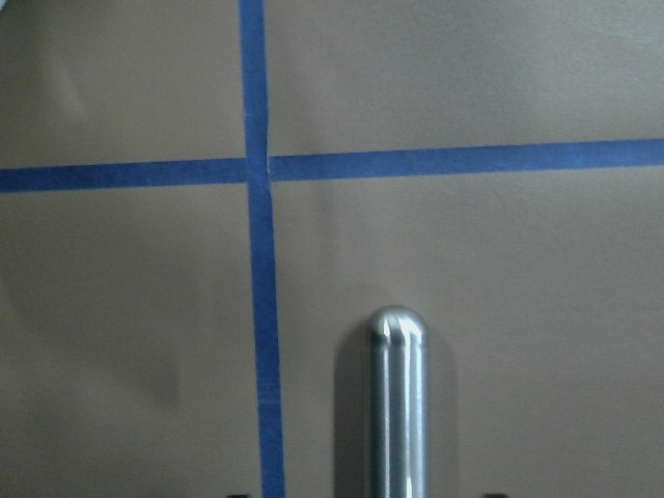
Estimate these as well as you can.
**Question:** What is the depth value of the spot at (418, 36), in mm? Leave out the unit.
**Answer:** 181

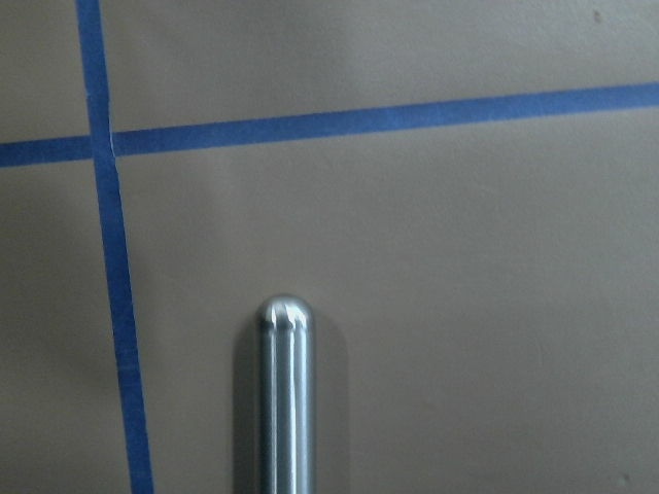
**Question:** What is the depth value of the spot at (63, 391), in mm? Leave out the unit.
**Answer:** 203

